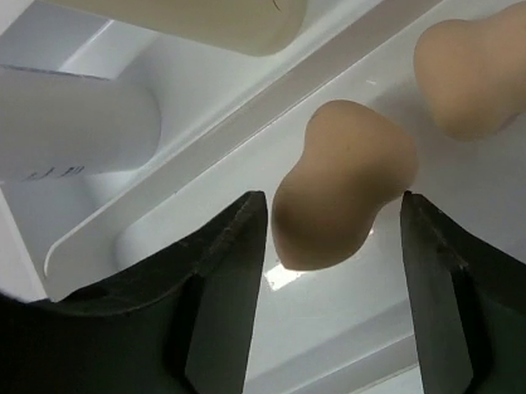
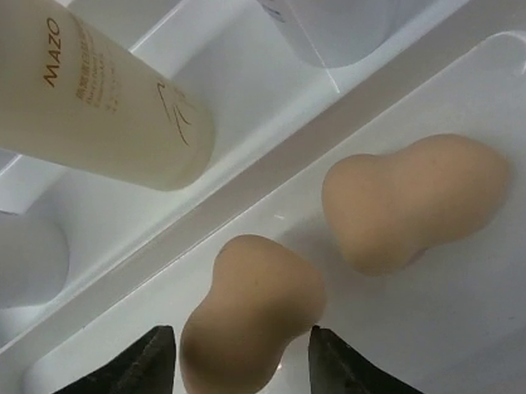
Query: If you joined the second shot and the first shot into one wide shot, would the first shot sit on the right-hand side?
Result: No.
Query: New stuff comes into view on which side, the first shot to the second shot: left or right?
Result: Right.
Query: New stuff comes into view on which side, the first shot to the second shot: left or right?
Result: Right.
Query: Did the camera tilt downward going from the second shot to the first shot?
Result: Yes.
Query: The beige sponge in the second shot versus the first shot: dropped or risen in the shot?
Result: Dropped.
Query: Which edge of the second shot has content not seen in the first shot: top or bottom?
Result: Top.
